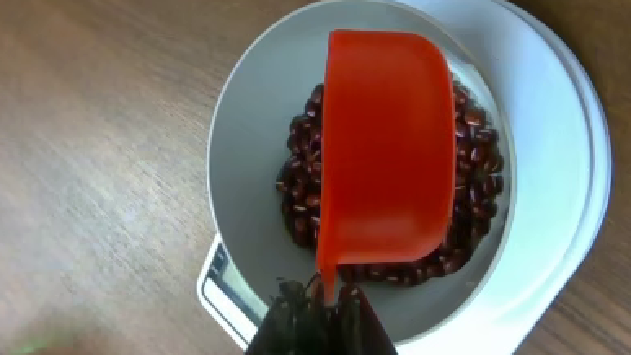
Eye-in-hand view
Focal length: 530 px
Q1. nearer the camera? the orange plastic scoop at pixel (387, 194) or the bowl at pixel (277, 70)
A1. the orange plastic scoop

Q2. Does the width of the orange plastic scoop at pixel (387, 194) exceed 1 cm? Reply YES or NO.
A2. YES

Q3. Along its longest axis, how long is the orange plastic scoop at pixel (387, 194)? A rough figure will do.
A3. 6 cm

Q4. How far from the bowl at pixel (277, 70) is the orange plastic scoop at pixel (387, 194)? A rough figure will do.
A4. 11 cm

